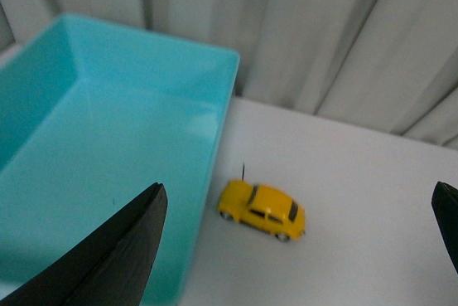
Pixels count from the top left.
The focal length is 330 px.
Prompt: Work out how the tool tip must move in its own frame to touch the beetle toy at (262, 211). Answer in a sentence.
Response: The gripper should go 0.4 inches left, 8.1 inches down and 7.3 inches forward.

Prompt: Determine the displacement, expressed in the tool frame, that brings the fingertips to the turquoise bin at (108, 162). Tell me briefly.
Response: You'd move 7.8 inches left, 7.1 inches down and 9.5 inches forward.

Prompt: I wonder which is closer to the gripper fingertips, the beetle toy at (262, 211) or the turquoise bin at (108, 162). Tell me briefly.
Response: That would be the beetle toy.

